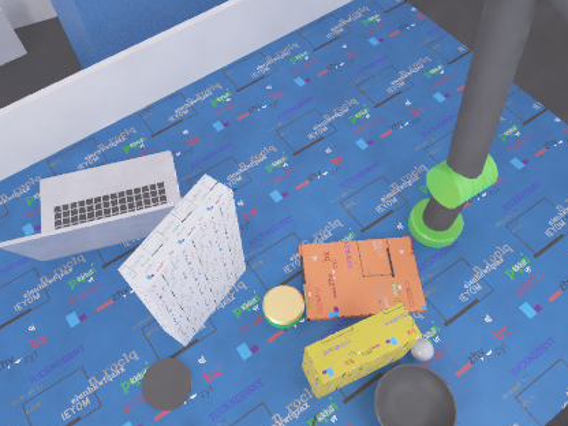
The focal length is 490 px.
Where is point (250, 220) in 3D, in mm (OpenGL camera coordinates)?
(-78, -18, -1120)

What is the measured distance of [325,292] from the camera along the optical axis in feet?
3.348

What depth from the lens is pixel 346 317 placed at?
1006 millimetres

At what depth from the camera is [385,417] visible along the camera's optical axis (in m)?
0.904

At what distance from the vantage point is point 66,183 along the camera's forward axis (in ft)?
3.794

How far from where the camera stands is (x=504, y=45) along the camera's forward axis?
0.682 metres

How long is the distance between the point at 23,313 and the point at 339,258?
0.686 meters

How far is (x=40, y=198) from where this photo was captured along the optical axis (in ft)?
3.729

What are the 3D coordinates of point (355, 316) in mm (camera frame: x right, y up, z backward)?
(146, -212, -1003)

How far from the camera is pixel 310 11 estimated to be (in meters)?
1.416

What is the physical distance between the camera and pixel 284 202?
114.4cm

